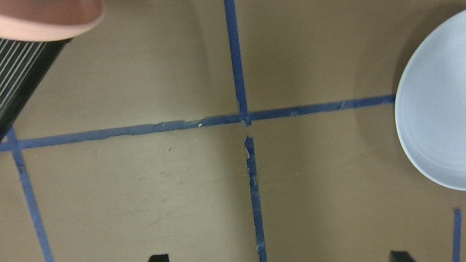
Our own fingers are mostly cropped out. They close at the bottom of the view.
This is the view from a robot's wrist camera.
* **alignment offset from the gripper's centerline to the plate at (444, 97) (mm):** 198 to the right, then 70 up
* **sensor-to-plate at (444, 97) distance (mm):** 387
